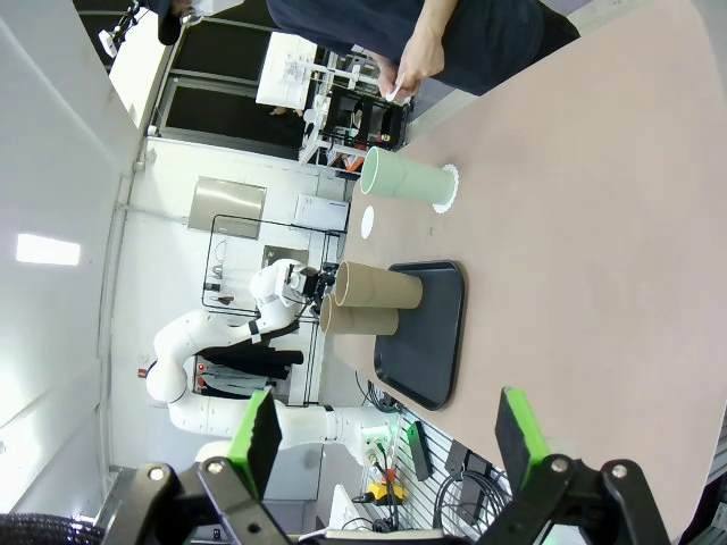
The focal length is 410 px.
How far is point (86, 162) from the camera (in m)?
2.803
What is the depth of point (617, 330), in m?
0.369
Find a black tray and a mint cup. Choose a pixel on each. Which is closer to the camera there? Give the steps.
Black tray: at (415, 360), depth ≈ 78.6 cm
Mint cup: at (390, 175), depth ≈ 67.6 cm
Comparison: 67.6 < 78.6
Closer: mint cup
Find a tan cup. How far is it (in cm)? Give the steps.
Position in the image: (361, 284)
Opposite edges: (336, 283), (421, 287)
Apparent size = √((421 - 336)² + (287 - 283)²) = 85 px
Real size ≈ 16.8 cm
Depth = focal length × real size / apparent size = 410 × 16.8 / 85 = 81.0 cm
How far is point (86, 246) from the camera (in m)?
3.164
